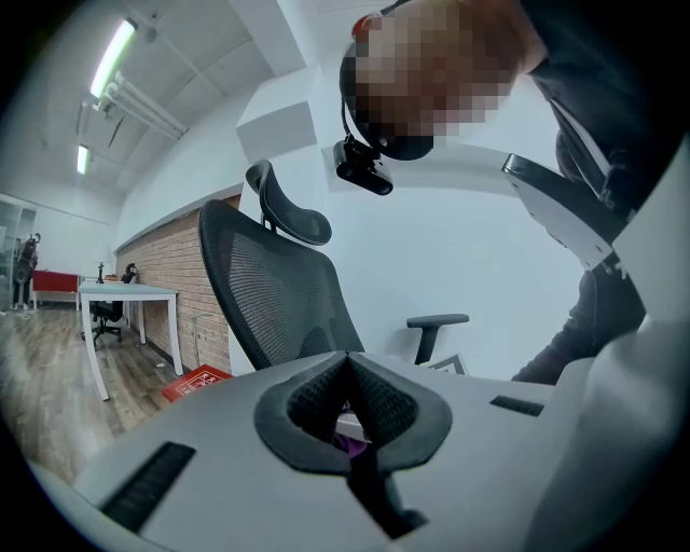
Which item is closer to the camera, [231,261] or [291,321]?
[231,261]

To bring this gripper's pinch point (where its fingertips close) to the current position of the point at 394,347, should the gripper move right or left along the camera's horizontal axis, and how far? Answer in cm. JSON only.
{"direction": "right", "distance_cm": 21.7}

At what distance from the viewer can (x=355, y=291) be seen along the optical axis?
710 millimetres

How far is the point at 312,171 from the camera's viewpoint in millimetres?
605

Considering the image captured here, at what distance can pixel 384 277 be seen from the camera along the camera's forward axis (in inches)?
27.04

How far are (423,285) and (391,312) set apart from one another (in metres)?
0.176

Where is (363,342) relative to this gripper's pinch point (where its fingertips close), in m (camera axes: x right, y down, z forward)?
(0.088, 0.249, 0.571)

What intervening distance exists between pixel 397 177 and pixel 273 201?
673 millimetres

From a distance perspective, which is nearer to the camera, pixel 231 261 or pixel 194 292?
pixel 231 261

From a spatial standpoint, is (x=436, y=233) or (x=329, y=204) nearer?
(x=436, y=233)

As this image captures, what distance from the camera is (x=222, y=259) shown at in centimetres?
18.0

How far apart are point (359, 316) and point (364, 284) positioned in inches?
5.68

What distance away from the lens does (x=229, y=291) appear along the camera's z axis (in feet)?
0.571

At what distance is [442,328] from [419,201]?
57.9 cm

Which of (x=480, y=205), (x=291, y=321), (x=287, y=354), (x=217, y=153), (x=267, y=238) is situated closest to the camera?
(x=287, y=354)

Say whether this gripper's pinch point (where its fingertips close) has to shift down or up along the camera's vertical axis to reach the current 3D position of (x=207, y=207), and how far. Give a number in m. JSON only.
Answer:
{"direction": "up", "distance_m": 0.143}

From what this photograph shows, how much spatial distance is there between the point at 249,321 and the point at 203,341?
1.293 m

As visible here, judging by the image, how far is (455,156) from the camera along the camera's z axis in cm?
59.9

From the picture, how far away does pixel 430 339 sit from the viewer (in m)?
0.548

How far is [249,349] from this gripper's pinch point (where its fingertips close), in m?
0.140

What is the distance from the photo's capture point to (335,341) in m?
0.405

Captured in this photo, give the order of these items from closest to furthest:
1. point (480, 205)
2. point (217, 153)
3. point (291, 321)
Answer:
point (291, 321), point (480, 205), point (217, 153)

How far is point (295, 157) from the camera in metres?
0.633

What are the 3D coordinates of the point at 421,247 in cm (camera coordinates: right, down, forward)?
(34.3, -11.5, 66.1)

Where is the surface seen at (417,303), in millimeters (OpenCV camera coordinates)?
(320, 126, 645)

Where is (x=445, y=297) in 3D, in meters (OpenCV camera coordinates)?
(0.441, 0.099, 0.620)

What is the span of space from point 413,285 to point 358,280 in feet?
0.780
